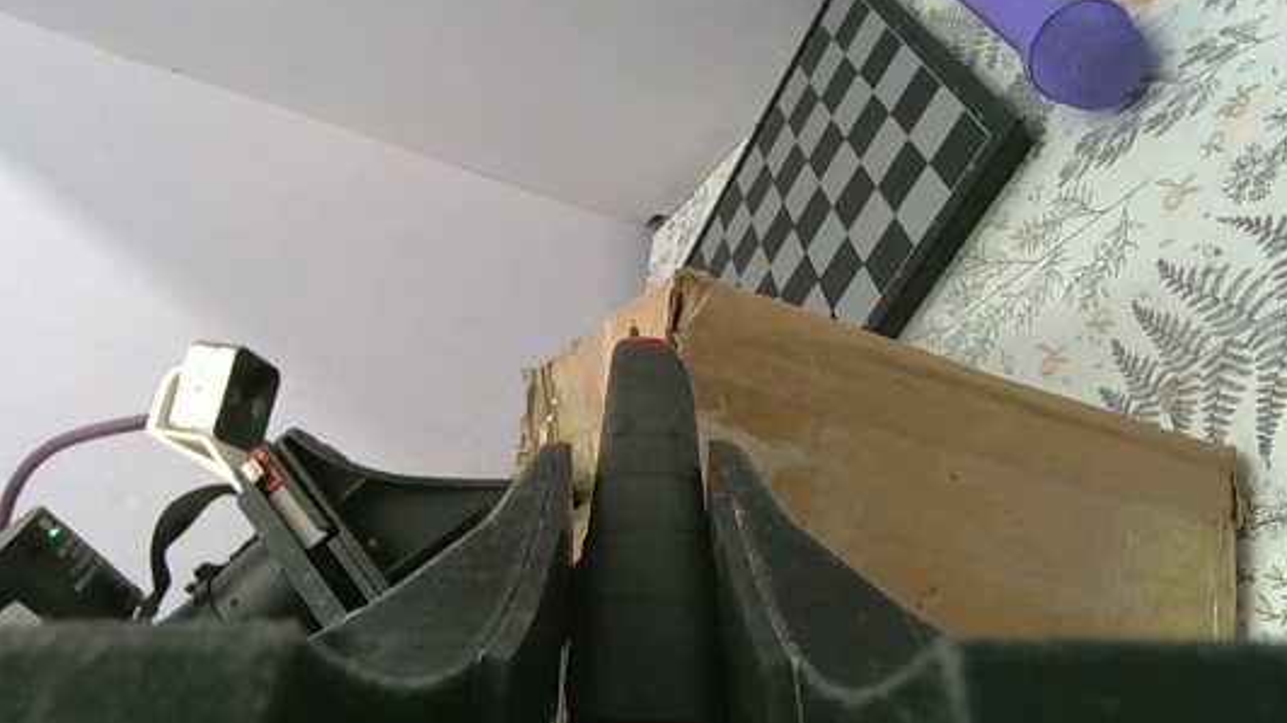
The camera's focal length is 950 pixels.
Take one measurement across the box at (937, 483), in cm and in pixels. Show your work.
Real size ~ 26.4 cm
Endpoints: (529, 370), (1233, 566)
Size in the image = sqrt((1233 - 529)**2 + (566 - 370)**2) = 731 px
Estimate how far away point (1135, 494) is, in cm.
31.1
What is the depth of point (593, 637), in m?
0.11
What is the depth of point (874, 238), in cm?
56.5
